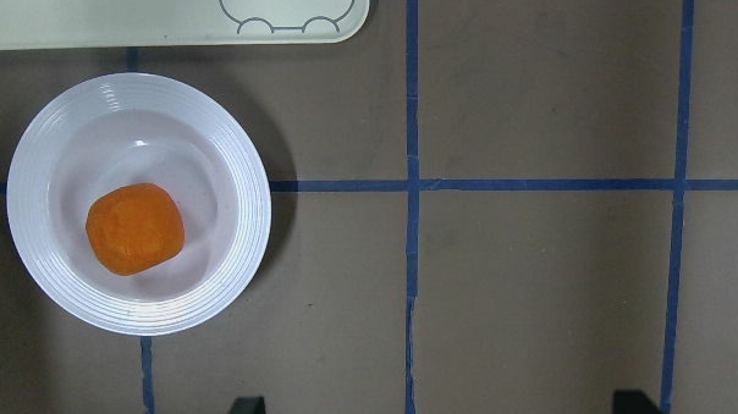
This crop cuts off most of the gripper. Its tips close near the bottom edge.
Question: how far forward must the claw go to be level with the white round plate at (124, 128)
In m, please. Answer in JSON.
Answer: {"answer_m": 0.326}

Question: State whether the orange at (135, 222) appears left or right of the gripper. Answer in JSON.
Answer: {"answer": "left"}

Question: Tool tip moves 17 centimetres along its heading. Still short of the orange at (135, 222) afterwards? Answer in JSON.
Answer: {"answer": true}

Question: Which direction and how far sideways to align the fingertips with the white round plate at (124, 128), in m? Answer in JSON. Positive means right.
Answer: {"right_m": -0.240}

